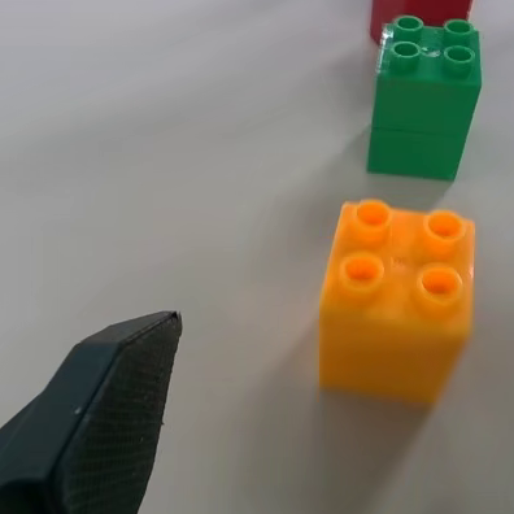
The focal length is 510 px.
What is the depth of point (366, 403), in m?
0.132
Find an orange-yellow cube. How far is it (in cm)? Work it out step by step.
Position in the image: (395, 308)
Edge pixels: (322, 292), (471, 314)
Size in pixels = √((471 − 322)² + (314 − 292)²) = 151 px
Real size ≈ 3.1 cm
Distance = focal length × real size / size in pixels = 510 × 3.1 / 151 = 10.5 cm
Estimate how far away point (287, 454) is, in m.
0.124
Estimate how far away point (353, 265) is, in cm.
11.0
